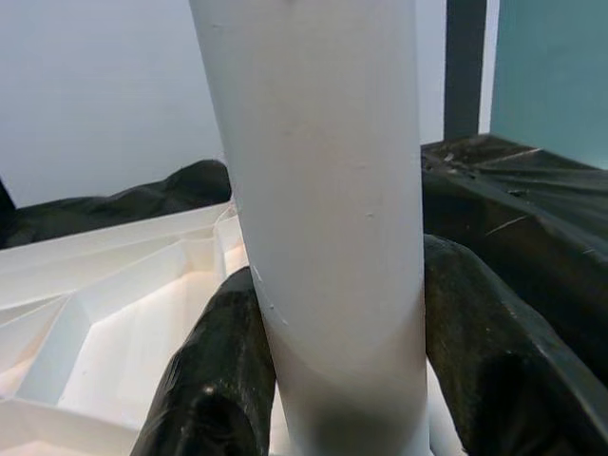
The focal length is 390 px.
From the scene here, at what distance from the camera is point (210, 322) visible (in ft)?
0.215

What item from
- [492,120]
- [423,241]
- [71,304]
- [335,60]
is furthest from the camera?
[492,120]

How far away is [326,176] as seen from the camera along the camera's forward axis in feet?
0.193

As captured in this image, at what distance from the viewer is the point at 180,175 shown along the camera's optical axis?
0.543m

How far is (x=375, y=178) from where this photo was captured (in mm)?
60

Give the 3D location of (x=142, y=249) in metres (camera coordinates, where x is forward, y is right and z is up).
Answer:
(0.323, -0.136, -0.023)

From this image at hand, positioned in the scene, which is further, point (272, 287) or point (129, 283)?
point (129, 283)

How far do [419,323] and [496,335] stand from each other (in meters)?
0.016

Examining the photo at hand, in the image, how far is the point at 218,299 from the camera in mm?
70

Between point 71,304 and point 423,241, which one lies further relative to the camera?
point 71,304

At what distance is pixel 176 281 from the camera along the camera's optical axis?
11.90 inches

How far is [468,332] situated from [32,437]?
197 mm

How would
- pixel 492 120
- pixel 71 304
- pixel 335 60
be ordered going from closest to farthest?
pixel 335 60 < pixel 71 304 < pixel 492 120

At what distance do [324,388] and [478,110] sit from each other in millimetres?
706

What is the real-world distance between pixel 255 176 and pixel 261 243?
0.039 ft

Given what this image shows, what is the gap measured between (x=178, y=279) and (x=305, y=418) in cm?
24.8

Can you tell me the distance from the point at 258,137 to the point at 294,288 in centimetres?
2.6

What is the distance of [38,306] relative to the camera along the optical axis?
270mm

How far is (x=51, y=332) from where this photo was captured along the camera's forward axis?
0.807 ft

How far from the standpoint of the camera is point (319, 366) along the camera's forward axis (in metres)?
0.070

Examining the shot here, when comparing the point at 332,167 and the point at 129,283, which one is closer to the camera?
the point at 332,167

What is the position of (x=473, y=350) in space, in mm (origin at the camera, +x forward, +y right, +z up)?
(61, 27, -20)

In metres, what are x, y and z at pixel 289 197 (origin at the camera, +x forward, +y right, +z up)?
(0.061, -0.002, 0.004)
